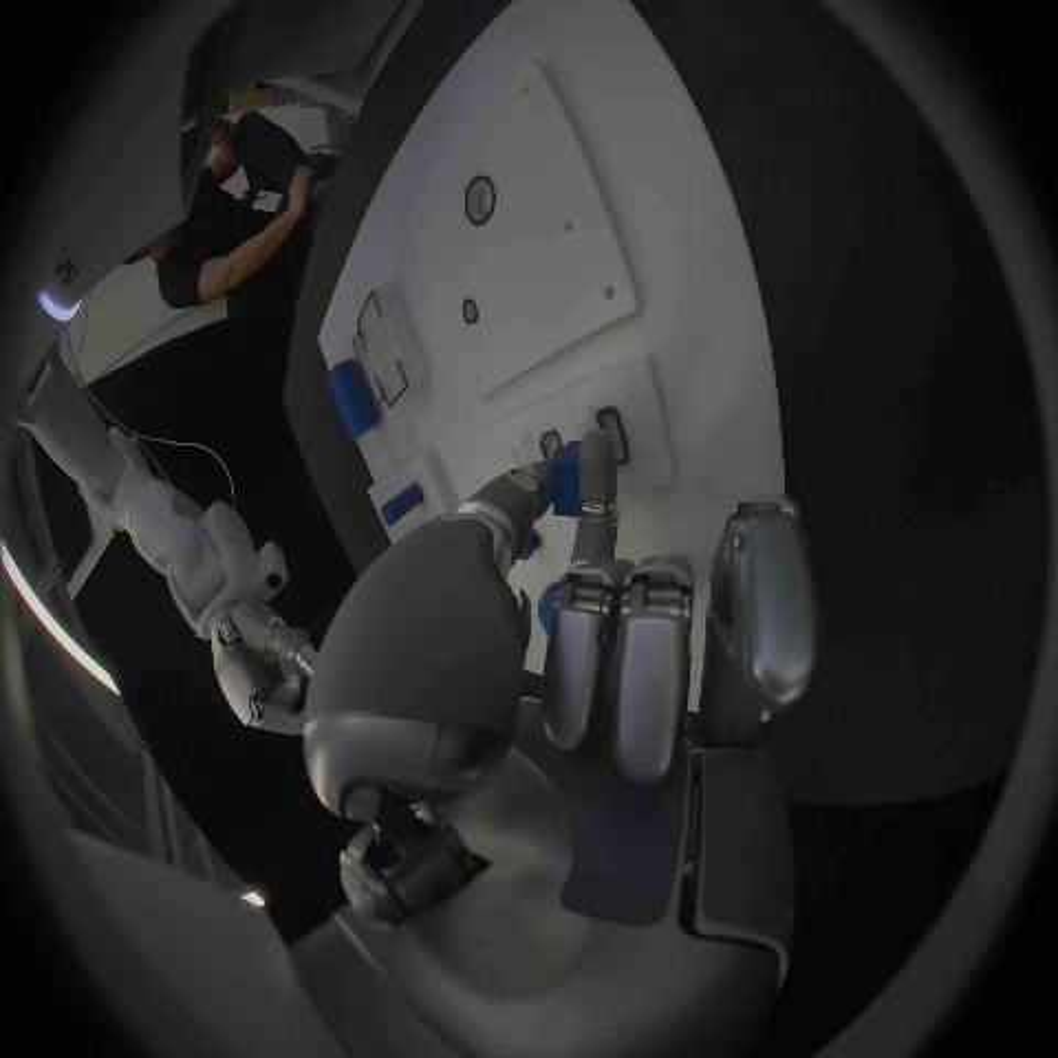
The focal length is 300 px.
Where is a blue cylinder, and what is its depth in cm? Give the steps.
Pixel: (353, 402)
Endpoints: (341, 364), (365, 433)
Apparent size = √((365 - 341)² + (433 - 364)²) = 73 px
True size ≈ 6.0 cm
Distance = focal length · true size / apparent size = 300 · 6.0 / 73 = 24.7 cm
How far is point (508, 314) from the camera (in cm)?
14.4
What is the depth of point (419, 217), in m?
0.142
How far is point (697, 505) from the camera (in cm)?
14.1
